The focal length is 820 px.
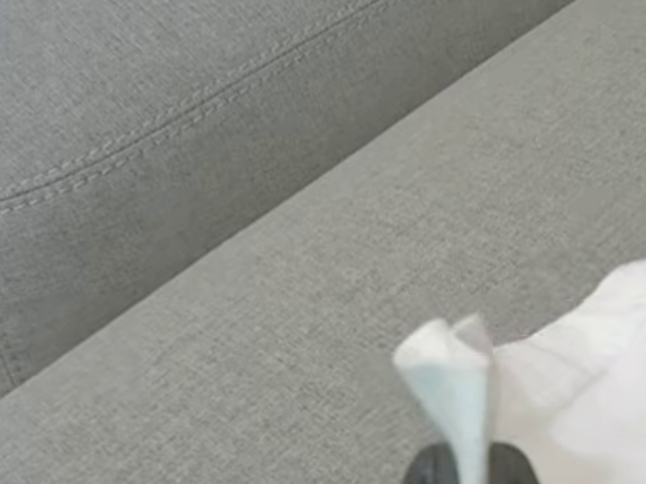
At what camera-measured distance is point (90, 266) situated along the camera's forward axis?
375 millimetres

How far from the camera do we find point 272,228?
298mm

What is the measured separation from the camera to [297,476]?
198 millimetres

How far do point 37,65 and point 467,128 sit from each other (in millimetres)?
199

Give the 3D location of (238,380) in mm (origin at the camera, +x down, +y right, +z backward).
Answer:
(38, -23, -228)

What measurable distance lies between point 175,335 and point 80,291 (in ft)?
0.436

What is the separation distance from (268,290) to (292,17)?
0.641 feet

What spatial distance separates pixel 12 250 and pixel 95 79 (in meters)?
0.082

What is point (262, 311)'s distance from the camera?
0.252 m

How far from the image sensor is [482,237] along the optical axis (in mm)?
250

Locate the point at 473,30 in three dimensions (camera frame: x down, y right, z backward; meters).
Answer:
(-0.112, 0.082, -0.454)

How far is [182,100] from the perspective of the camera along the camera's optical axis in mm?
390

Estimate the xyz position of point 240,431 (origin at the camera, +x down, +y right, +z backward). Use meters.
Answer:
(0.049, -0.021, -0.214)

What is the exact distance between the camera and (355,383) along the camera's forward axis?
0.710ft

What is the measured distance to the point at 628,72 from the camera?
302 mm

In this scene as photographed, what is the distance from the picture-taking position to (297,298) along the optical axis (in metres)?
0.252

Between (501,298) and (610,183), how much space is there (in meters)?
0.060
